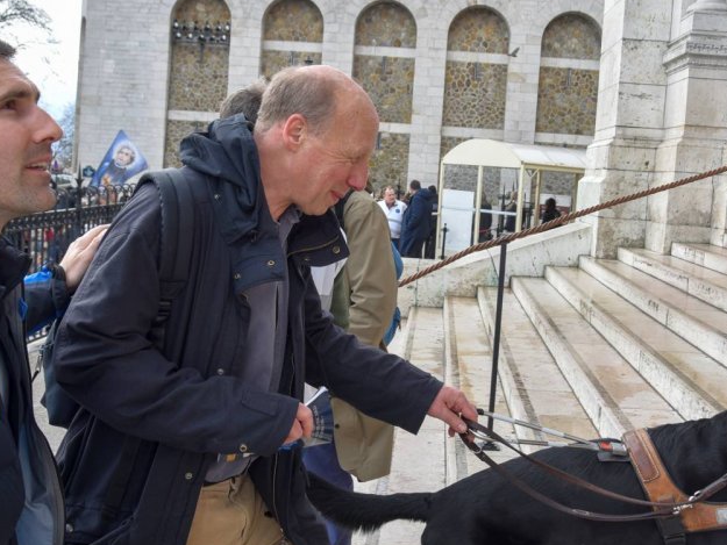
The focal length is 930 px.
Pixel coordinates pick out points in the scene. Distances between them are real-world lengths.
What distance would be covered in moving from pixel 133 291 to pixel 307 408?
47 centimetres

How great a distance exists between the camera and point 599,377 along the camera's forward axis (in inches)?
225

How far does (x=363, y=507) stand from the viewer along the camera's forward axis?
2678mm

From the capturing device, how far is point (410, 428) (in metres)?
2.69

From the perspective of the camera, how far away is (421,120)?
28948 mm

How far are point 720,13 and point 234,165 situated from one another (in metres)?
8.64

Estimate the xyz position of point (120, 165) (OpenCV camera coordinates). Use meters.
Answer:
(-4.89, -2.16, 18.91)

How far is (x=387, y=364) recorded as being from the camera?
2699mm

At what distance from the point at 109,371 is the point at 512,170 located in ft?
80.8

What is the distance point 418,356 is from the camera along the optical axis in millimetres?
8675

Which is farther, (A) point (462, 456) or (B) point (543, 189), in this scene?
(B) point (543, 189)

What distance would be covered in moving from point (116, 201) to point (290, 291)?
10387mm

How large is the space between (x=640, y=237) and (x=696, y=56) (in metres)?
2.03

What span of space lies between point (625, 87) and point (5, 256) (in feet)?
31.6

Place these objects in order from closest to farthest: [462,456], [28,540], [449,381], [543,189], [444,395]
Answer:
1. [28,540]
2. [444,395]
3. [462,456]
4. [449,381]
5. [543,189]

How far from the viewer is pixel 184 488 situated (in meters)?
2.12

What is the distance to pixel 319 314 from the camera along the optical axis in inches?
107

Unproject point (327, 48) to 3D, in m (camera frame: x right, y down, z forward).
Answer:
(-1.10, -6.96, 28.71)

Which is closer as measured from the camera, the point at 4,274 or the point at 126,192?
the point at 4,274

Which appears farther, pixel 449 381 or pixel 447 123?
pixel 447 123

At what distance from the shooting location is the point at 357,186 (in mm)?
2314

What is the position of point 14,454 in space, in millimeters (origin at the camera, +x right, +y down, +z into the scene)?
(-592, 310, 1613)

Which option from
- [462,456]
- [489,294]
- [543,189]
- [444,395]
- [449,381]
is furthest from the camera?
[543,189]
